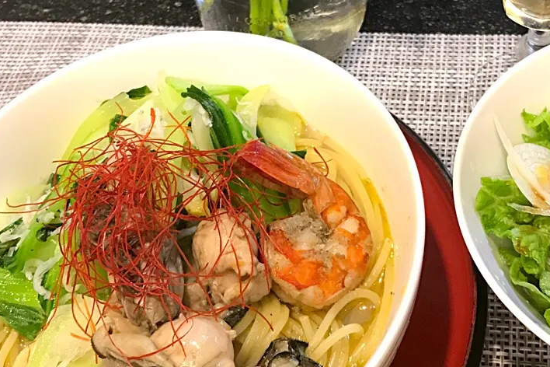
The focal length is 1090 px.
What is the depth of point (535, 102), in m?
0.496
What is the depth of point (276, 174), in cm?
46.6
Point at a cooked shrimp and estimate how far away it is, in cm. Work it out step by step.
Location: (312, 233)
Edges: (278, 148), (337, 298)
Apparent span = sqrt((337 - 278)^2 + (298 - 148)^2) = 161 px
Physical span ≈ 6.8 cm
Depth = focal length * physical span / apparent span = 1090 * 6.8 / 161 = 46.0 cm
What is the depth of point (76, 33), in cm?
63.1
